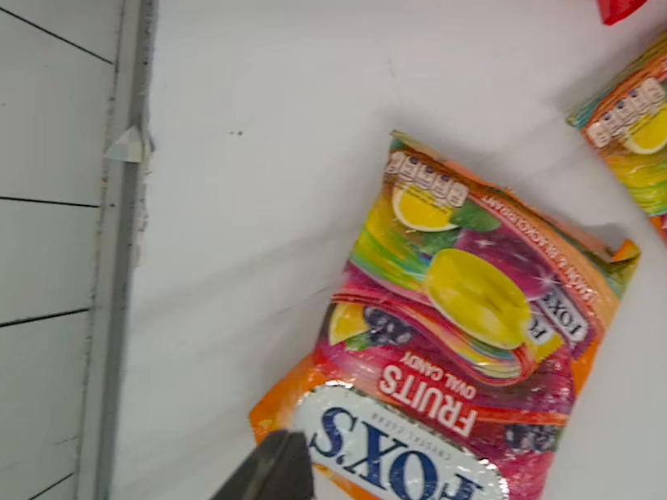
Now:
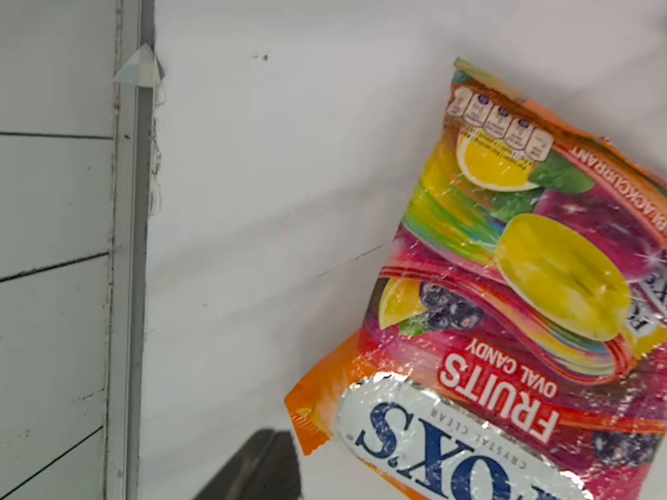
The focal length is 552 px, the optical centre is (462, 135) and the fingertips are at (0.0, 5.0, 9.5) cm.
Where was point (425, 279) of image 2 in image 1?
[367, 304]
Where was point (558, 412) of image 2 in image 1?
[476, 410]
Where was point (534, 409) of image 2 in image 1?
[457, 409]
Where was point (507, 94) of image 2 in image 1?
[432, 156]
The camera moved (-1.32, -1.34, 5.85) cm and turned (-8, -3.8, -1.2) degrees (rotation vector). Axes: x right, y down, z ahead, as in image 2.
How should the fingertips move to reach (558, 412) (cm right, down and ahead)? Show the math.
Match in image 1: (476, 410)
Lens distortion: small
With the camera's turn undone = (476, 410) rotated by (8, 3.8, 1.2) degrees = (506, 321)
Shift in y = 321 - 412 = -91 px
Pixels from centre = 321 - 135 = 186 px
Depth = (focal length * move down - pixels from centre * move ahead) / shift = (552 * (-1.34) - 186 * 5.85) / (-91) = (-739.68 - 1088.1) / (-91) = -1827.78 / (-91) = 20.1 cm
Right of the camera ~ 3.5 cm
Down from the camera ~ 9.4 cm
From the fingertips = (right, down, depth) - fingertips = (3.5, 9.4, 20.1) - (0.0, 5.0, 9.5) = (3.5, 4.4, 10.6) cm
Between the fingers? no
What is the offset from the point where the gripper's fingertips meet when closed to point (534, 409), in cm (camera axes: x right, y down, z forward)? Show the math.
Match in image 1: (457, 409)
Lens distortion: small
With the camera's turn undone = (457, 409) rotated by (8, 3.8, 1.2) degrees = (488, 319)
Shift in y = 319 - 409 = -90 px
Pixels from centre = 319 - 135 = 184 px
Depth = (focal length * move down - pixels from centre * move ahead) / shift = (552 * (-1.34) - 184 * 5.85) / (-90) = (-739.68 - 1076.4) / (-90) = -1816.08 / (-90) = 20.2 cm
Right of the camera ~ 2.6 cm
Down from the camera ~ 9.4 cm
From the fingertips = (right, down, depth) - fingertips = (2.6, 9.4, 20.2) - (0.0, 5.0, 9.5) = (2.6, 4.4, 10.7) cm
Between the fingers? no
